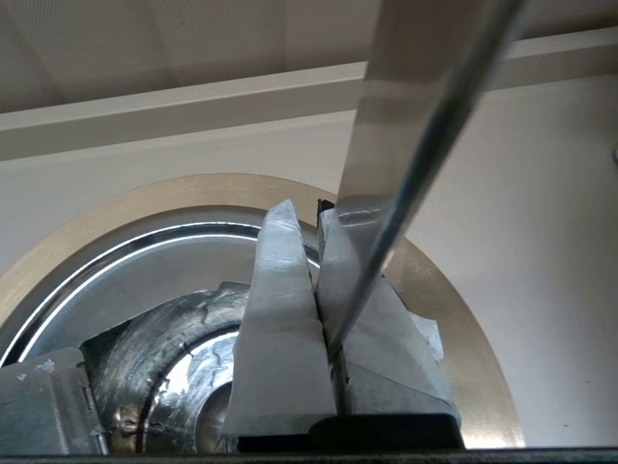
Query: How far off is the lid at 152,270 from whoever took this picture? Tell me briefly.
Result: Close to 0.235 m.
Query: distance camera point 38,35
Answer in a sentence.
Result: The depth is 0.226 m.
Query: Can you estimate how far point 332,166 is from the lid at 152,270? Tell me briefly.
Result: About 0.132 m, straight-line.
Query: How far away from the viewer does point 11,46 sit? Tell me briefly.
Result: About 0.227 m.
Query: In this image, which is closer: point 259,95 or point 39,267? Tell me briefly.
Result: Point 39,267, by the look of it.
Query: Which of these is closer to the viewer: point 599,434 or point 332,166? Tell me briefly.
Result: Should be point 599,434.
